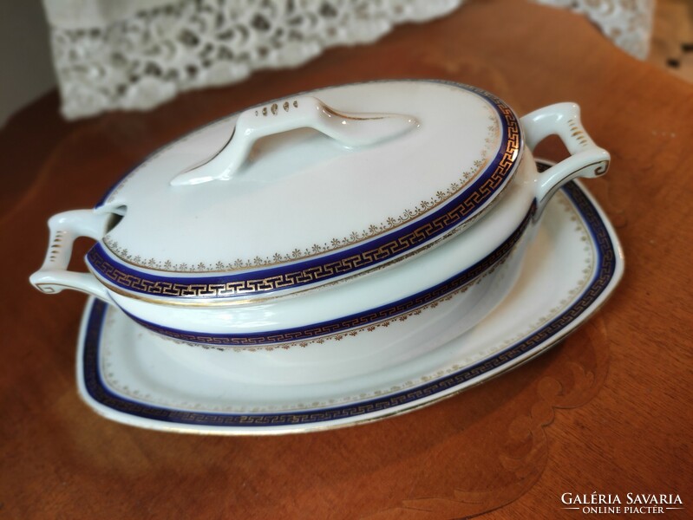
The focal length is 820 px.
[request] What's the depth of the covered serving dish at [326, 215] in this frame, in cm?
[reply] Roughly 39.5 centimetres from the viewpoint.
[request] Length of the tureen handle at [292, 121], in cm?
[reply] Around 12.6 centimetres, longest side.
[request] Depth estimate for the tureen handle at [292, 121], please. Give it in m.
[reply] 0.404 metres or so.
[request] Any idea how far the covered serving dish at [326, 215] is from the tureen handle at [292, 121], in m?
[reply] About 0.051 metres.
